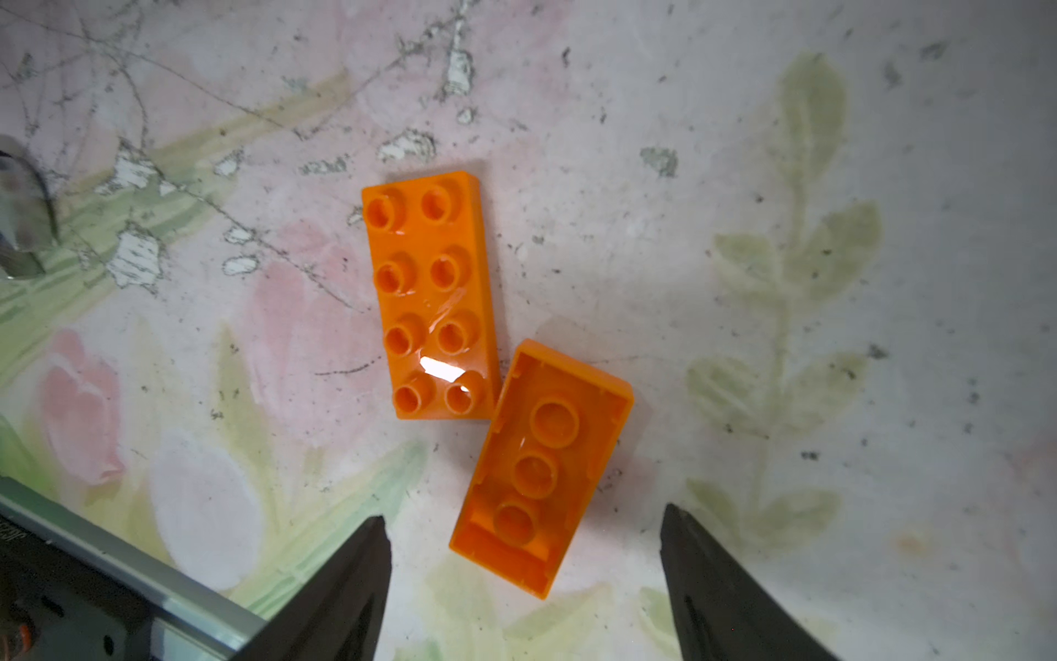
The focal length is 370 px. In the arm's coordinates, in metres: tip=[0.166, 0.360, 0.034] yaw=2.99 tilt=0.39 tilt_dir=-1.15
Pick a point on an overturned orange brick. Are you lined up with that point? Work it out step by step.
Overturned orange brick: pixel (544, 469)
Where the gripper would land: (533, 510)
Offset right in the picture ≈ 0.002 m
Offset up in the picture ≈ 0.011 m
Picture right, in the arm's axes = (cos(yaw), sin(yaw)) = (cos(2.99), sin(2.99)) = (-0.989, 0.151)
Picture up, in the arm's axes = (-sin(yaw), cos(yaw)) = (-0.151, -0.989)
Move = offset right × picture right + offset up × picture up = 0.002 × (-0.989, 0.151) + 0.011 × (-0.151, -0.989) = (-0.004, -0.011) m
New position = tip + move = (0.166, 0.360) + (-0.004, -0.011) = (0.162, 0.349) m
Distance to move = √((-0.004)² + (-0.011)²) = 0.012 m
Lined up (within 0.02 m)? 0.012 < 0.02, so yes
